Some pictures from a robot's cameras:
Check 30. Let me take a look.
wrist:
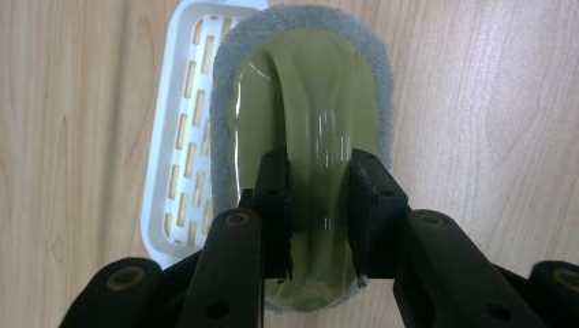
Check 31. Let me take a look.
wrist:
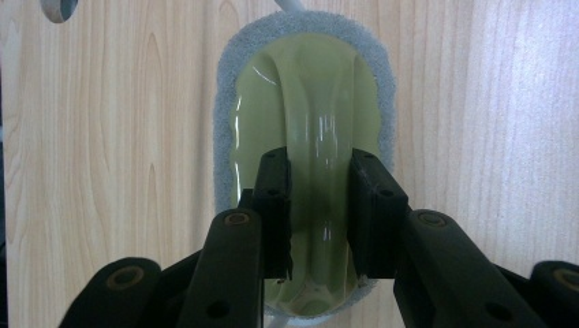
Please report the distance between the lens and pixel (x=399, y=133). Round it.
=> 17 centimetres.
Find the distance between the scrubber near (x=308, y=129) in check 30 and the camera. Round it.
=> 9 centimetres.
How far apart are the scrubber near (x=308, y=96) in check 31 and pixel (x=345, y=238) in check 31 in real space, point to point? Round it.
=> 5 centimetres.
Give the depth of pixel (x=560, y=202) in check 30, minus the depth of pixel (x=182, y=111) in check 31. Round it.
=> -7 centimetres.
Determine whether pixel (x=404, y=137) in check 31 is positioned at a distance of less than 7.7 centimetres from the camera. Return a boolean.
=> False
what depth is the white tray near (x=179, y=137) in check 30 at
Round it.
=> 18 centimetres.
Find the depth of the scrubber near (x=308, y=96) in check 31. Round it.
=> 9 centimetres.
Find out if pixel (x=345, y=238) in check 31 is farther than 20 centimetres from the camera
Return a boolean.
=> False
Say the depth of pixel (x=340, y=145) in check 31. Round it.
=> 9 centimetres.
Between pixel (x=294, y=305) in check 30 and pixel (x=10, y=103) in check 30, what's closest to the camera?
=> Pixel (x=294, y=305) in check 30.
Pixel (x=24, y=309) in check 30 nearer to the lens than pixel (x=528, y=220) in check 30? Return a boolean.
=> False
